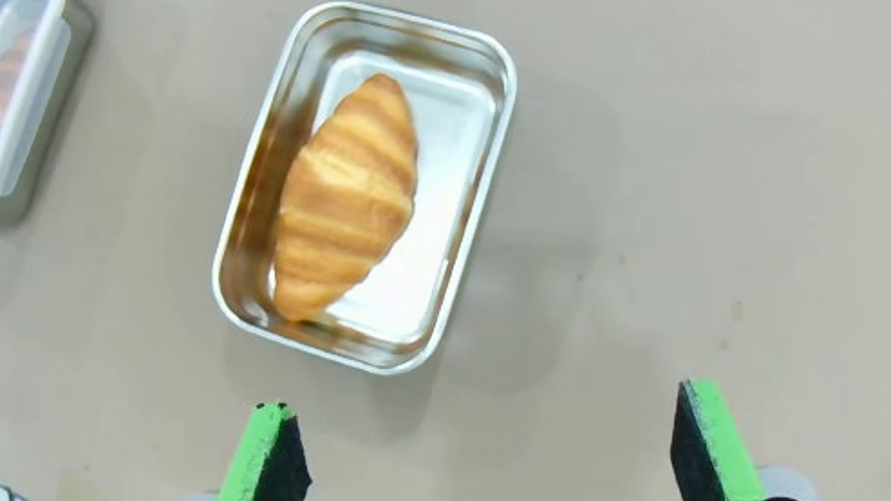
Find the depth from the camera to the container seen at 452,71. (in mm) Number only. 383
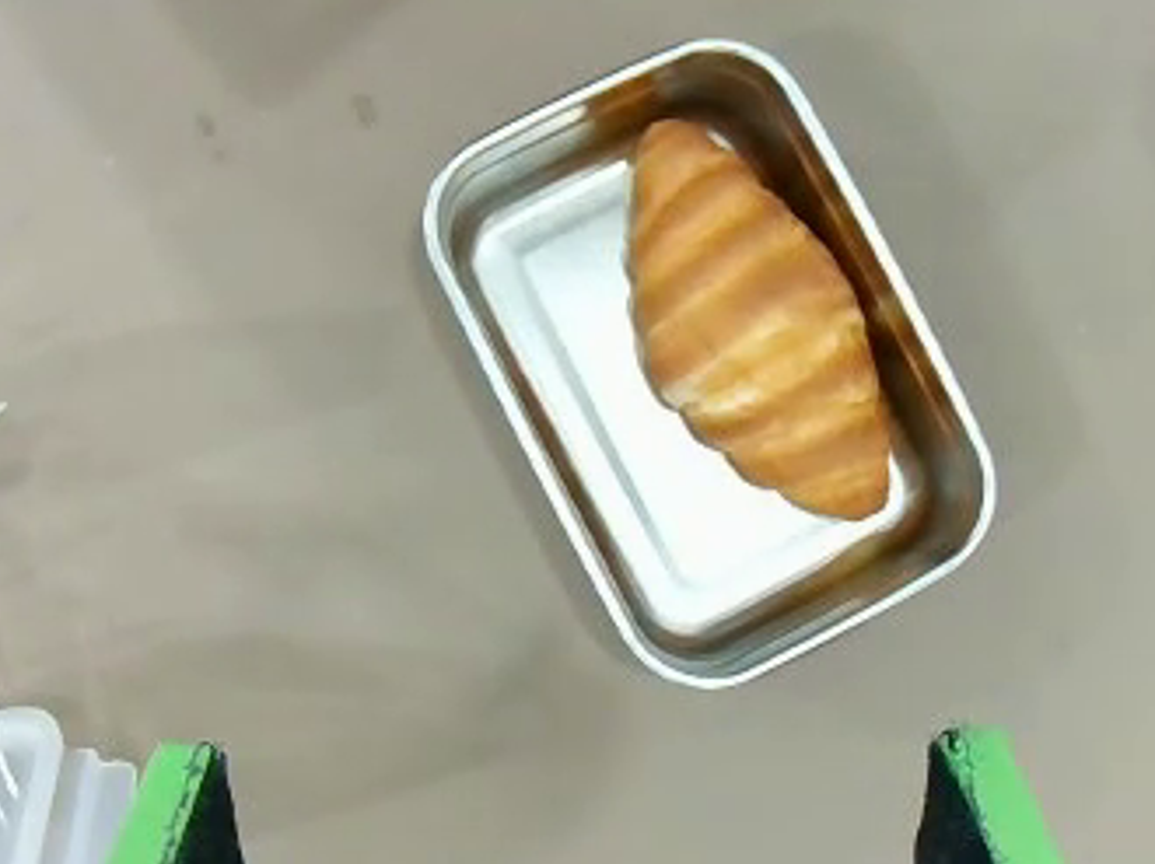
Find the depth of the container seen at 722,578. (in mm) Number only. 427
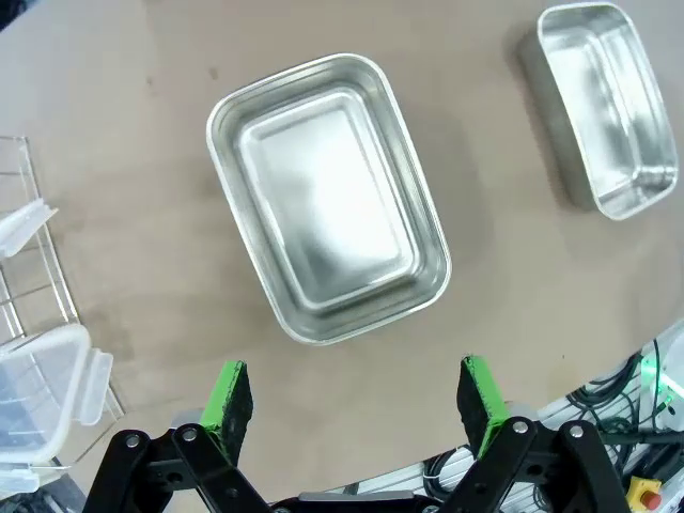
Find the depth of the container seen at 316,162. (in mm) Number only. 300
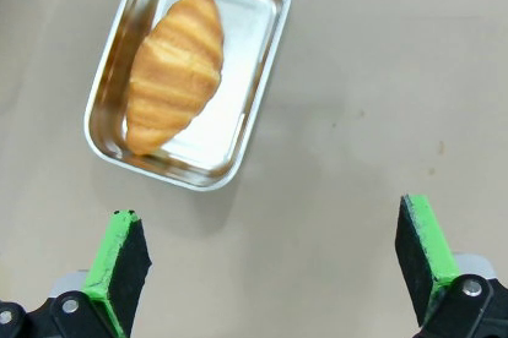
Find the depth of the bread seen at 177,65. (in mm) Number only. 336
